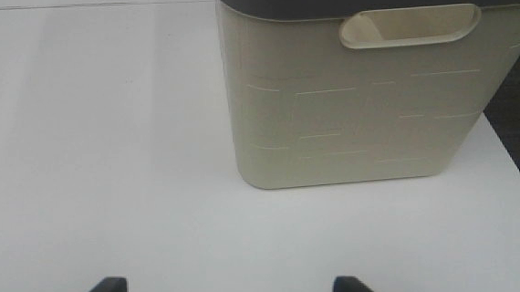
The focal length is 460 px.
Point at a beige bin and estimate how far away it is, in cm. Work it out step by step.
Location: (346, 108)
Endpoints: (226, 89), (497, 89)
Apparent span = 497 - 226 = 271 px
Real span ≈ 22.0 cm
Distance from the camera = focal length * real span / apparent span = 460 * 22.0 / 271 = 37.3 cm
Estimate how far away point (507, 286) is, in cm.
40.0
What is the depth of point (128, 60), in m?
0.606
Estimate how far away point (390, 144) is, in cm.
42.0
